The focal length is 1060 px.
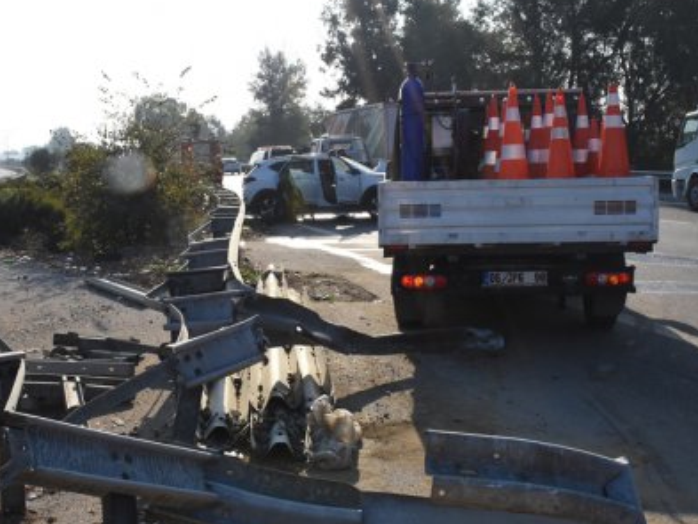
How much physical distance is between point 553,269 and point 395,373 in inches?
71.2

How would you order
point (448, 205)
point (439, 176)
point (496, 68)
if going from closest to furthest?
point (448, 205) → point (439, 176) → point (496, 68)

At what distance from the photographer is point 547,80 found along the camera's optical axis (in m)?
50.6

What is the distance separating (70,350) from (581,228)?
14.6ft

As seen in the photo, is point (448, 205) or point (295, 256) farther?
point (295, 256)

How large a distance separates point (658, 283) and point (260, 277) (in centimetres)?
509

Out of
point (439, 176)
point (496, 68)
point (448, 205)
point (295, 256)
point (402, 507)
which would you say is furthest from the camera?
point (496, 68)

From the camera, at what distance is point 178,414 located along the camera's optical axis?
5.29 m

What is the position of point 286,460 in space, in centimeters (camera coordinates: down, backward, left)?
(116, -617, 36)

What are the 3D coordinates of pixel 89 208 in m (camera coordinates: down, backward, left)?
(-0.93, -18.36, 4.52)

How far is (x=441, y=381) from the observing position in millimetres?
8432

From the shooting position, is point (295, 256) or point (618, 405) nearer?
point (618, 405)

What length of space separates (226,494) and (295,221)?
2243cm

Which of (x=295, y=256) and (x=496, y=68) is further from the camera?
(x=496, y=68)

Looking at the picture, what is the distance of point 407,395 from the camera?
7.96 metres

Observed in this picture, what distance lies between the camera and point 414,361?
9.18 metres

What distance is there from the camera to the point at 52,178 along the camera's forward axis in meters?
23.4

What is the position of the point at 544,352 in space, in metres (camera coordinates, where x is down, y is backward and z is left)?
(0.81, -9.54, -1.73)

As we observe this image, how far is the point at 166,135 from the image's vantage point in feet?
64.4

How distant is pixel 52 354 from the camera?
883 centimetres

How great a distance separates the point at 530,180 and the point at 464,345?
166cm

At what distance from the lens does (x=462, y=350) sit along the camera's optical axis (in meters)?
9.21

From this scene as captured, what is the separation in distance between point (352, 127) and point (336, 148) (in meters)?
9.62
